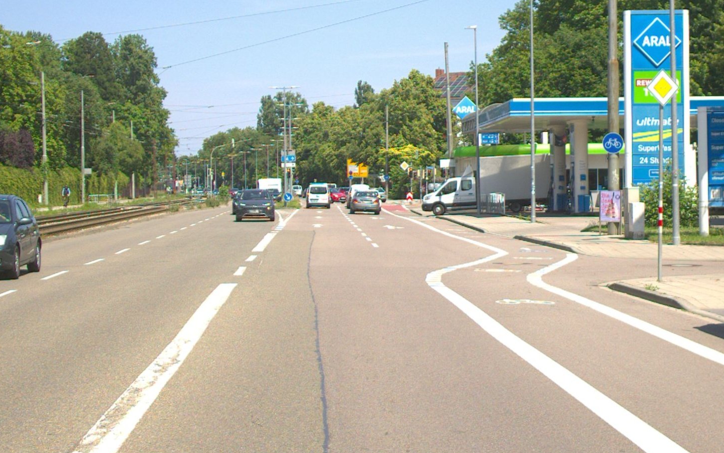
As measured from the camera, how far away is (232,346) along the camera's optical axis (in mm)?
15943

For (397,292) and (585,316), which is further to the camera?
(397,292)

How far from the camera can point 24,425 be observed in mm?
10912

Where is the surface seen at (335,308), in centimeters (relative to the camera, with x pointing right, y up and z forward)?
(-32, -99, 2065)

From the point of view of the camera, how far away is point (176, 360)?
14.8m

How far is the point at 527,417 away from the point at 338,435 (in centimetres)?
159

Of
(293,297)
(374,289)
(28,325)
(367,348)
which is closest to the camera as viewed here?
(367,348)

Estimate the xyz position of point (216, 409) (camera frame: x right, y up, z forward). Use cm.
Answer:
(-99, -124, 1169)

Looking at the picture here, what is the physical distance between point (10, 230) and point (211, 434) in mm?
20023

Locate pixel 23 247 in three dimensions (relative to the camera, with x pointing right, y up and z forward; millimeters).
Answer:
(-5775, -351, 29268)

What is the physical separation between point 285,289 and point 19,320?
529 centimetres

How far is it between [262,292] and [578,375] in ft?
33.4

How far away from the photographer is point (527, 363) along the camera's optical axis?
14.7 meters

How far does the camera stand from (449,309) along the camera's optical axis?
2061cm

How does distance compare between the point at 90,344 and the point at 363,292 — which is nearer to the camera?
the point at 90,344

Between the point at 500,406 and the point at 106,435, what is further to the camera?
the point at 500,406

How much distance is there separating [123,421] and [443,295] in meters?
12.4

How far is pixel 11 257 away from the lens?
2967 cm

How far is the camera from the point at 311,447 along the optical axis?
1009cm

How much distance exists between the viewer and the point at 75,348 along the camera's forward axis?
16098 millimetres

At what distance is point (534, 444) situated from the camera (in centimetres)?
1005

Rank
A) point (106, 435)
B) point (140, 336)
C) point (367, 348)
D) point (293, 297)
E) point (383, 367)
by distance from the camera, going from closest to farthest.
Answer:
1. point (106, 435)
2. point (383, 367)
3. point (367, 348)
4. point (140, 336)
5. point (293, 297)

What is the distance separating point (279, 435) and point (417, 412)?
4.24ft
